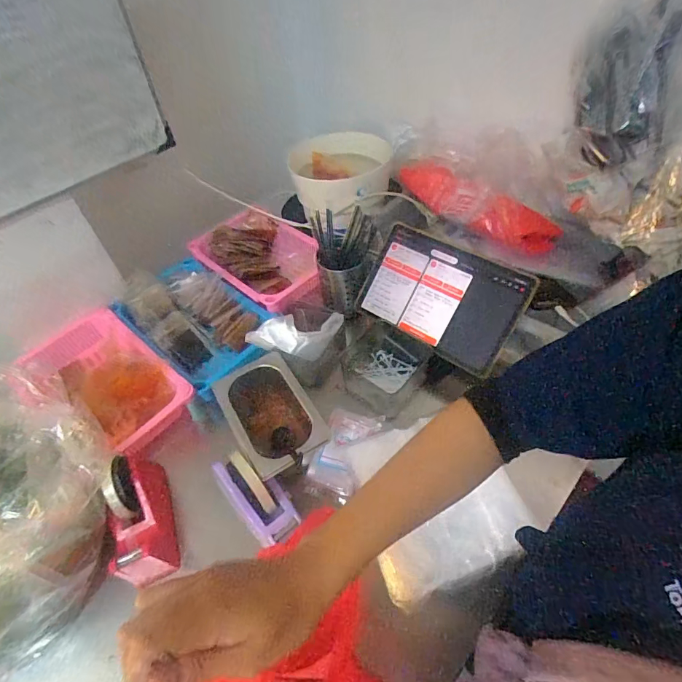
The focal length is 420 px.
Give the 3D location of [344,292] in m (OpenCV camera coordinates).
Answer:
(0.006, -0.085, 0.739)

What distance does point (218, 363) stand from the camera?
29.70 inches

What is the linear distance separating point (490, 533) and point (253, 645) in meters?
0.37

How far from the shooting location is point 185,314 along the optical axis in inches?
30.61

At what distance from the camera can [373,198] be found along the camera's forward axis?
84.4 cm

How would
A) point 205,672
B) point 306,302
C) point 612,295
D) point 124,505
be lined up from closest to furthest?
point 205,672
point 124,505
point 612,295
point 306,302

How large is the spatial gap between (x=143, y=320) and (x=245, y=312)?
19.4cm

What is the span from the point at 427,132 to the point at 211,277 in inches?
19.65

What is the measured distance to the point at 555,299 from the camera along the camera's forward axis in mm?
646

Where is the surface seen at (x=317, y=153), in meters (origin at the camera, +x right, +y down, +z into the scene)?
(-0.055, -0.437, 0.977)

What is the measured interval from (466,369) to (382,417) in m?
0.15

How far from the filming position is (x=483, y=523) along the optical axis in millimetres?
529

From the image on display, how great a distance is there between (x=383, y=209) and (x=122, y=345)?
0.57 meters

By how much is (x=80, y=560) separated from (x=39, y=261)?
18.02 inches

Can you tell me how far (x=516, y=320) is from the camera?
2.017ft

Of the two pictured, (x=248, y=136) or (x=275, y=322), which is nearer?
(x=275, y=322)

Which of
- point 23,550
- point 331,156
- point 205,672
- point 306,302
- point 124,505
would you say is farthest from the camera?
point 331,156

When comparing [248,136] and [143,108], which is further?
[248,136]

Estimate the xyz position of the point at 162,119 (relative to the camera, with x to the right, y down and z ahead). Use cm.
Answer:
(-30.1, -37.3, 70.8)

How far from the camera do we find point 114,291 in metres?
0.76

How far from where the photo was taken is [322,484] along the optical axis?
0.59 metres

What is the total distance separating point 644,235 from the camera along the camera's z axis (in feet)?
1.92

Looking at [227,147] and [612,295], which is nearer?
[612,295]
